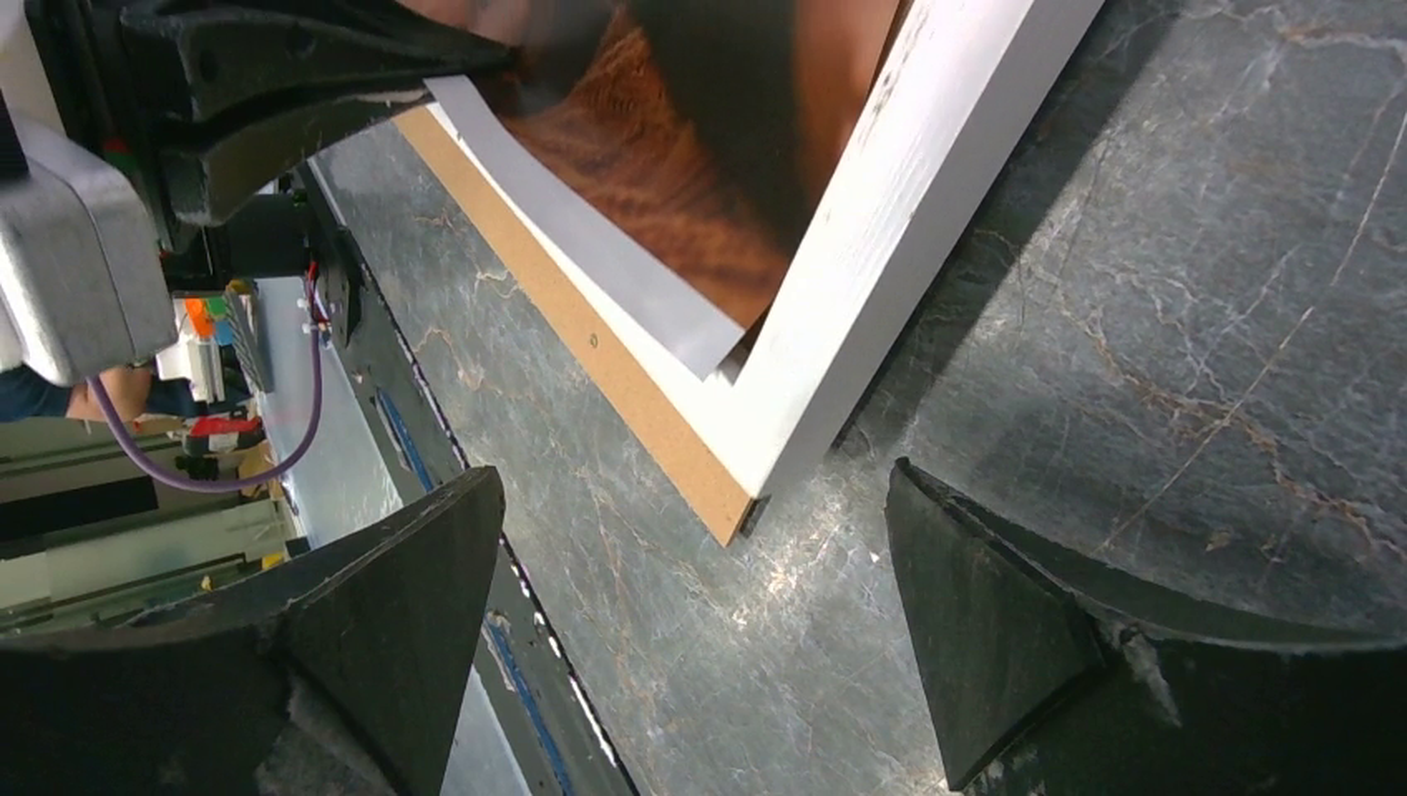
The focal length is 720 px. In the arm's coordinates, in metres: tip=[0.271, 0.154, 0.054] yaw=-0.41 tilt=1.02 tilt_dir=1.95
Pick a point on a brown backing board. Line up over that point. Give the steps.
Brown backing board: at (691, 465)
Where the gripper would land: (775, 456)
Error right in the picture: about -0.056 m
Error up in the picture: about -0.021 m
Picture right, in the arm's axes = (cos(yaw), sin(yaw)) = (cos(-0.41), sin(-0.41)) = (0.917, -0.399)
Picture up, in the arm's axes = (-sin(yaw), cos(yaw)) = (0.399, 0.917)
Move = error right * picture right + error up * picture up = -0.056 * (0.917, -0.399) + (-0.021) * (0.399, 0.917) = (-0.060, 0.003) m
Goal = tip + move = (0.271, 0.154) + (-0.060, 0.003) = (0.211, 0.157) m
Length of the move = sqrt((-0.060)^2 + 0.003^2) = 0.060 m
Lined up already (within 0.02 m)? 0.060 >= 0.02, so no
